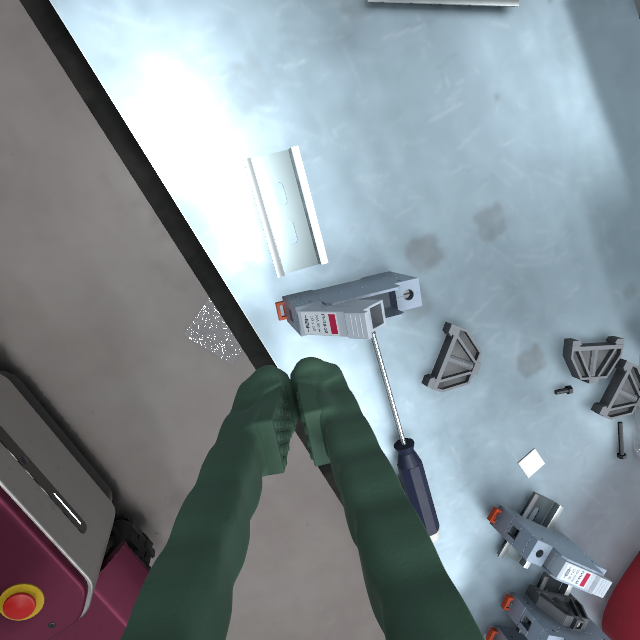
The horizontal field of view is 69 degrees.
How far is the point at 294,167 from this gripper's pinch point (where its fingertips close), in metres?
0.172

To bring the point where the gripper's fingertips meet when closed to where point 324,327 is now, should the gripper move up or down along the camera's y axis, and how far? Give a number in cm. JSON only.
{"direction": "up", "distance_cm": 2.4}

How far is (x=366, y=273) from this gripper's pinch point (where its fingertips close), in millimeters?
166

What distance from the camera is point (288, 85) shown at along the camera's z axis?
0.933 feet

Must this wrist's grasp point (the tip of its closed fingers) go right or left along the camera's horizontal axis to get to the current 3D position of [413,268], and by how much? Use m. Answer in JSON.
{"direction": "right", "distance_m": 0.076}

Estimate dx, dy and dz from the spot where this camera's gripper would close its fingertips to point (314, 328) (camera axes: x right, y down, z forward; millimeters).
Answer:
(7, -23, 86)

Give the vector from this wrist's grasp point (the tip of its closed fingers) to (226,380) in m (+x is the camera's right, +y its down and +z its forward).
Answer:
(-0.157, 0.080, 0.651)

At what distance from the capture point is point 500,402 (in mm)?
368

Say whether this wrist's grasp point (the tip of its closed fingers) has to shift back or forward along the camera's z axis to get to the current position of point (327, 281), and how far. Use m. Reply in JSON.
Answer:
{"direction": "forward", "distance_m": 0.143}

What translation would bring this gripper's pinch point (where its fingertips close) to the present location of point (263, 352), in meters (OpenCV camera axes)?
(-0.074, 0.020, 0.513)

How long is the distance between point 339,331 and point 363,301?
0.075 feet

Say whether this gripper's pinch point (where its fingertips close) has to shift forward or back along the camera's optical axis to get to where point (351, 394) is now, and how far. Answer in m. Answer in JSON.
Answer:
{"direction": "back", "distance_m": 0.029}

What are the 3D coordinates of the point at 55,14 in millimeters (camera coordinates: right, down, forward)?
(-313, -361, 545)

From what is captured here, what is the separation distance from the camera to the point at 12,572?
53.1cm

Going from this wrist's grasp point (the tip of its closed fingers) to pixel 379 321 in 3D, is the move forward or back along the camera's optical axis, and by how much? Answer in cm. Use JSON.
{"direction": "forward", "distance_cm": 8.2}

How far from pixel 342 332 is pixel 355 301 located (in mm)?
23

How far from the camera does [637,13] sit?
0.333 m

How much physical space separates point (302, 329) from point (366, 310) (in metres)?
0.044

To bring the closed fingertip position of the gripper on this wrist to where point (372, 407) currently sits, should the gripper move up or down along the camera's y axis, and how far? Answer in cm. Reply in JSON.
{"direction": "down", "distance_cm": 3.7}

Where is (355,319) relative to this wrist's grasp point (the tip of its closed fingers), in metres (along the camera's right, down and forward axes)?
(0.028, -0.028, 0.062)
